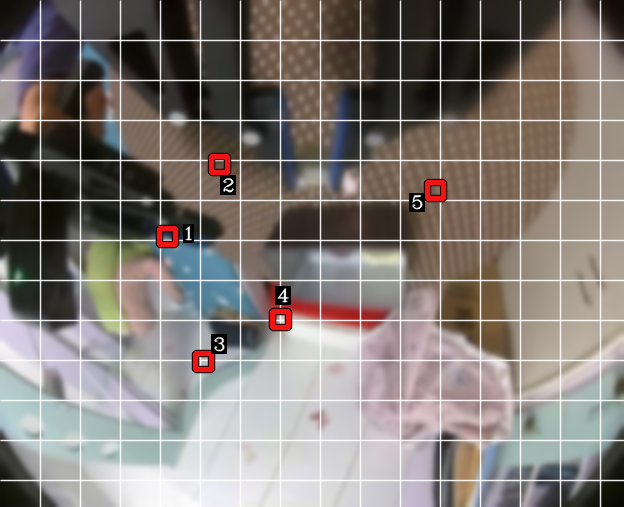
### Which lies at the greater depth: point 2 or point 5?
Point 2.

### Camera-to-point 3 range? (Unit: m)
Approximately 1.460 metres.

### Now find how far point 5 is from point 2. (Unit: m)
Approximately 0.240 metres.

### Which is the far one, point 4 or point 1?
Point 4.

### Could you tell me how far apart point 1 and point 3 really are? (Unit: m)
Approximately 1.678 metres.

